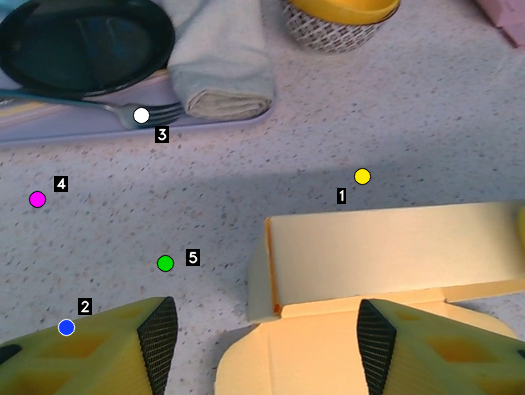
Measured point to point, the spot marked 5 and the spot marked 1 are 18 centimeters apart.
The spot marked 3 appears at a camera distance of 27 centimeters.
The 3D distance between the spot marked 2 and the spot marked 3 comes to 23 centimeters.
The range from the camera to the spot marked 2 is 7 centimeters.
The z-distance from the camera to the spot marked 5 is 23 centimeters.
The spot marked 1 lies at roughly 28 centimeters from the camera.
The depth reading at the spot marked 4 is 24 centimeters.
